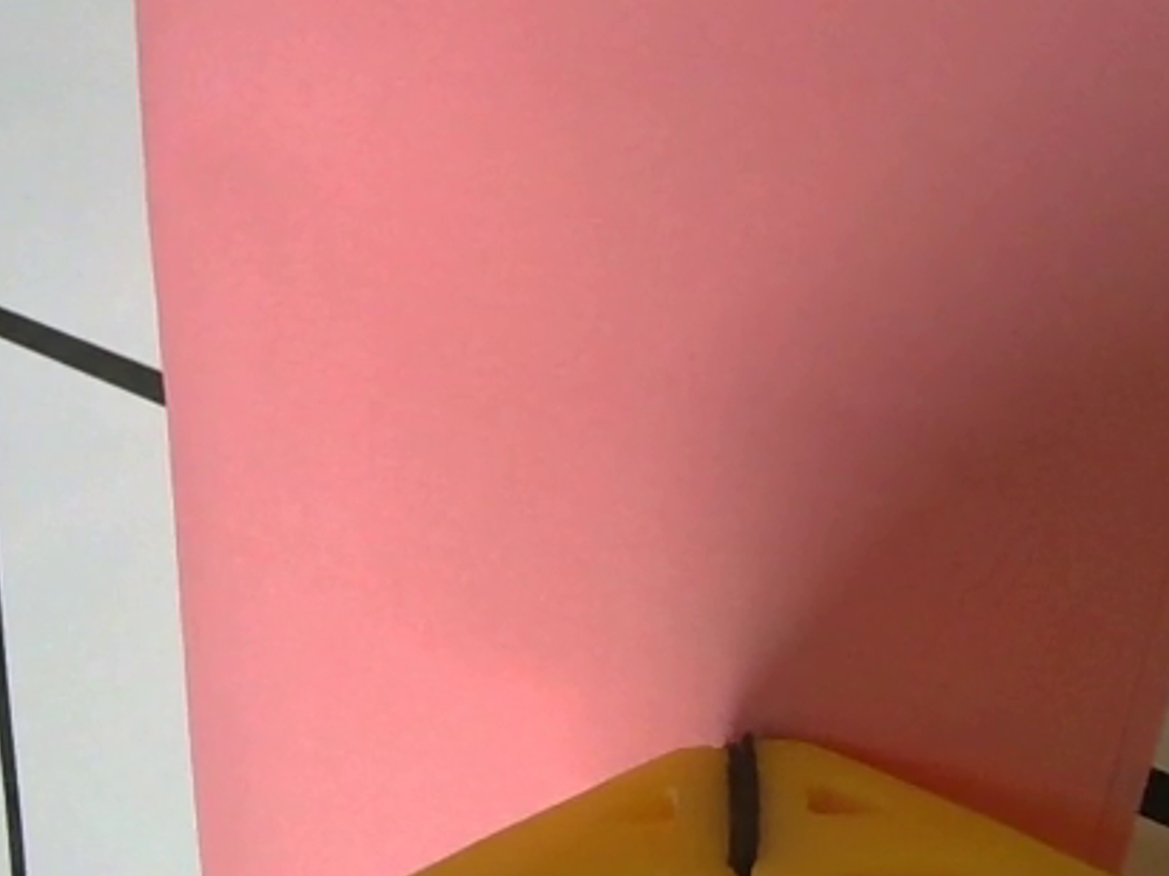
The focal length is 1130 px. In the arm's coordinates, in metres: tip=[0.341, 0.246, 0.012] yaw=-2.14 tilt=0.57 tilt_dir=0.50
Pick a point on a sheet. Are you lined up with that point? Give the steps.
Sheet: at (723, 214)
Going straight down, the gripper lands at: (757, 798)
Error right in the picture ≈ 0.000 m
Error up in the picture ≈ 0.049 m
Picture right, in the arm's axes = (cos(yaw), sin(yaw)) = (cos(-2.14), sin(-2.14)) = (-0.539, -0.842)
Picture up, in the arm's axes = (-sin(yaw), cos(yaw)) = (0.842, -0.539)
Move = error right × picture right + error up × picture up = 0.000 × (-0.539, -0.842) + 0.049 × (0.842, -0.539) = (0.041, -0.026) m
Target = tip + move = (0.341, 0.246) + (0.041, -0.026) = (0.382, 0.220) m
Length of the move = √(0.041² + (-0.026)²) = 0.049 m
Lined up (within 0.02 m)? 0.049 ≥ 0.02, so no
